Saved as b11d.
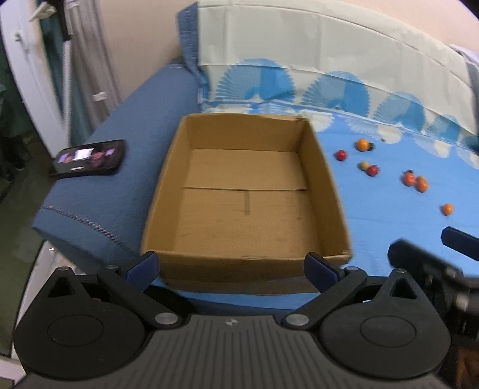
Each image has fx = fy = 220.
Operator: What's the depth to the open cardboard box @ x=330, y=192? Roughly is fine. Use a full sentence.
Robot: The camera's distance to the open cardboard box @ x=330, y=192 comes out to 35cm.
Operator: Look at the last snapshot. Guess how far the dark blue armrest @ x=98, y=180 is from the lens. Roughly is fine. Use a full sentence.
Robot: From where the picture was taken, the dark blue armrest @ x=98, y=180 is about 31cm away.
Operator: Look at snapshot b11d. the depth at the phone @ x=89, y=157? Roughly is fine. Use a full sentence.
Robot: The depth of the phone @ x=89, y=157 is 32cm.
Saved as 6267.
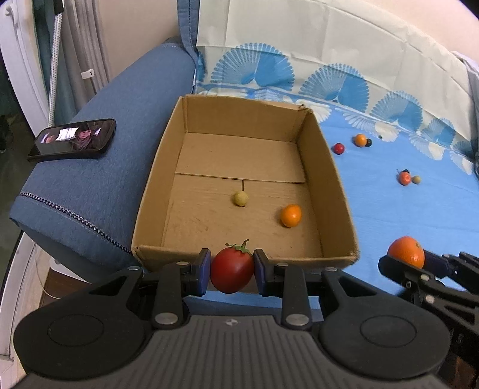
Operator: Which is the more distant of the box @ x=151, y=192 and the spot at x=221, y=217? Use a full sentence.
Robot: Of the box @ x=151, y=192 and the spot at x=221, y=217, the camera is farther from the spot at x=221, y=217.
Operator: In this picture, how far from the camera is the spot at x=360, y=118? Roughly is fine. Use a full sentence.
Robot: The depth at the spot at x=360, y=118 is 67cm.
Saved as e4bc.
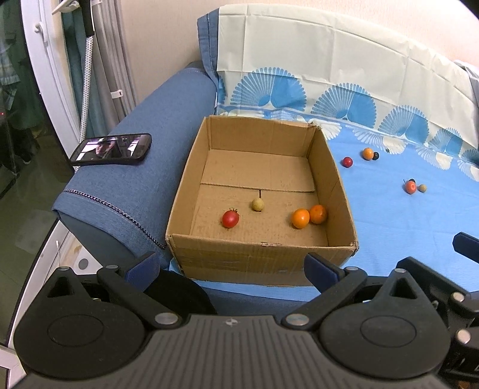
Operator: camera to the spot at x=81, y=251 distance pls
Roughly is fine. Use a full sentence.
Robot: The spot at x=81, y=251 is at a depth of 85cm.
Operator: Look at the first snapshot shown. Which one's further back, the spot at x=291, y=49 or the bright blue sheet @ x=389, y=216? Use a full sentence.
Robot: Between the spot at x=291, y=49 and the bright blue sheet @ x=389, y=216, the one lying at greater depth is the spot at x=291, y=49.
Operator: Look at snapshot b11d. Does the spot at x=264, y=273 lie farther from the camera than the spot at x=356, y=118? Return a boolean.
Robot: false
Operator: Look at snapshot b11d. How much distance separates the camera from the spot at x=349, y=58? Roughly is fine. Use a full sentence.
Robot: From where the picture was taken, the spot at x=349, y=58 is about 57cm away.
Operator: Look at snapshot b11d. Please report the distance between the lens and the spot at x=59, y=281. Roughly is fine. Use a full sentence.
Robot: Measured from the camera, the spot at x=59, y=281 is 7cm away.
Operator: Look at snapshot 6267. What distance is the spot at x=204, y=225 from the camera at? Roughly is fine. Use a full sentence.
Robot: Measured from the camera, the spot at x=204, y=225 is 37cm away.
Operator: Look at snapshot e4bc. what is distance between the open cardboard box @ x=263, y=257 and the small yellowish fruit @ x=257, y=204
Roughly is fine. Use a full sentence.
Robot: Measured in 3D, the distance from the open cardboard box @ x=263, y=257 to the small yellowish fruit @ x=257, y=204 is 16cm.
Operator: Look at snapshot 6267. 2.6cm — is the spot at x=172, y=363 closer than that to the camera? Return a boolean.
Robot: false
